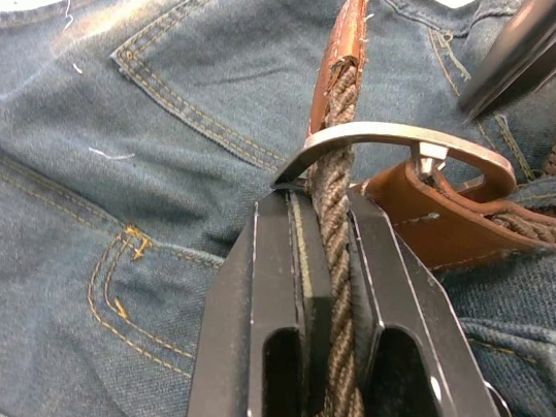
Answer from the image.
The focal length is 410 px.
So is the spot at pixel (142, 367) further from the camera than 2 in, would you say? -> yep
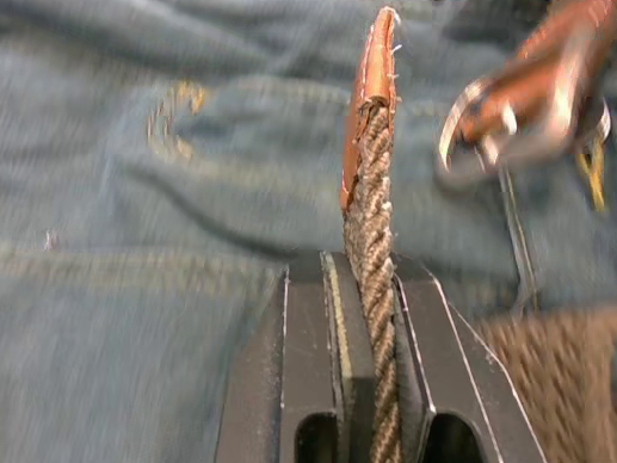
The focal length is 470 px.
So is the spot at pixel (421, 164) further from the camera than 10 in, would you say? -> nope
